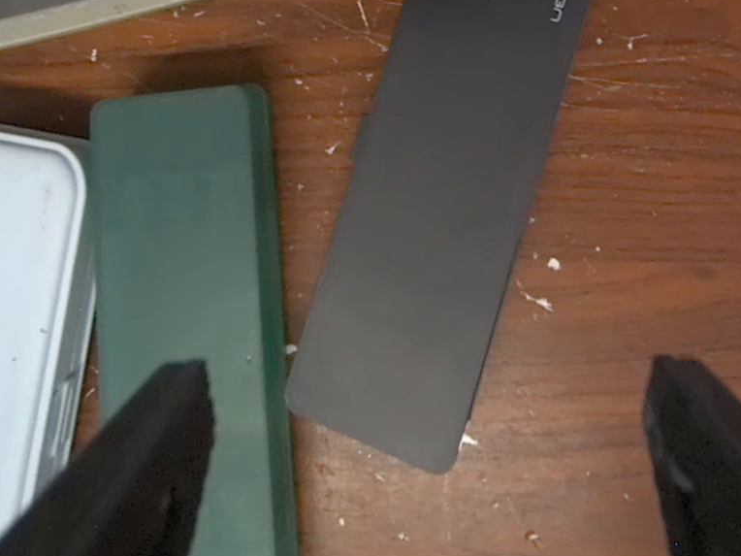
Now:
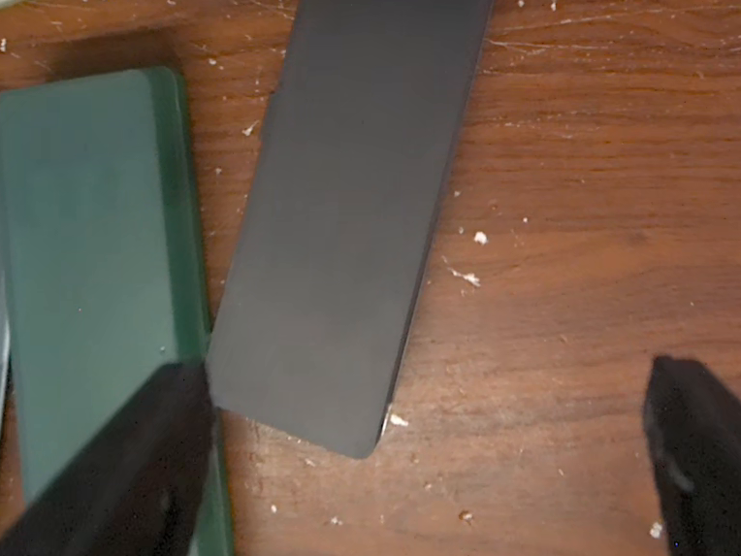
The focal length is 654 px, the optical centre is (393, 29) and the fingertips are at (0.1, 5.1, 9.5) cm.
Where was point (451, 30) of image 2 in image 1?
[541, 63]
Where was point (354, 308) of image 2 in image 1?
[438, 326]
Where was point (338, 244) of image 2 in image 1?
[425, 263]
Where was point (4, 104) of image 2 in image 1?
[103, 113]
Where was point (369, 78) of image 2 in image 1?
[460, 105]
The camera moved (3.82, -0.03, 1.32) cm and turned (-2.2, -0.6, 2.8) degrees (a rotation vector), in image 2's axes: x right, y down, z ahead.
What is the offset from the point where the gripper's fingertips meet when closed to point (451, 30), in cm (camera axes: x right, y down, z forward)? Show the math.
Same point in image 1: (541, 63)
Lens distortion: small
Without the rotation = (541, 63) rotated by (2.2, 0.6, -2.8) degrees = (549, 30)
Parallax in x = 549 - 451 = 98 px
Pixels from centre = 549 - 393 = 156 px
Depth = (focal length * move right - pixels from centre * move ahead) / parallax = (654 * 3.82 - 156 * 1.32) / 98 = (2498.28 - 205.92) / 98 = 2292.36 / 98 = 23.4 cm
Right of the camera = (x - centre x) * depth / focal length = (451 - 393) * 23.4 / 654 = 2.1 cm
Down from the camera = (y - centre y) * depth / focal length = (30 - 29) * 23.4 / 654 = 0.0 cm
From the fingertips = (right, down, depth) - fingertips = (2.1, 0.0, 23.4) - (0.1, 5.1, 9.5) = (2.0, -5.1, 13.9) cm
Would closing now pinch that exact spot? no
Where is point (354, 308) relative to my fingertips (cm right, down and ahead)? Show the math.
Same point in image 1: (438, 326)
Lens distortion: small
Without the rotation = (438, 326) rotated by (2.2, 0.6, -2.8) degrees = (458, 294)
Parallax in x = 458 - 354 = 104 px
Pixels from centre = 458 - 393 = 65 px
Depth = (focal length * move right - pixels from centre * move ahead) / parallax = (654 * 3.82 - 65 * 1.32) / 104 = (2498.28 - 85.8) / 104 = 2412.48 / 104 = 23.2 cm
Right of the camera ~ -1.4 cm
Down from the camera ~ 9.2 cm
From the fingertips = (right, down, depth) - fingertips = (-1.4, 9.2, 23.2) - (0.1, 5.1, 9.5) = (-1.5, 4.1, 13.7) cm
Would closing now pinch that exact spot? no
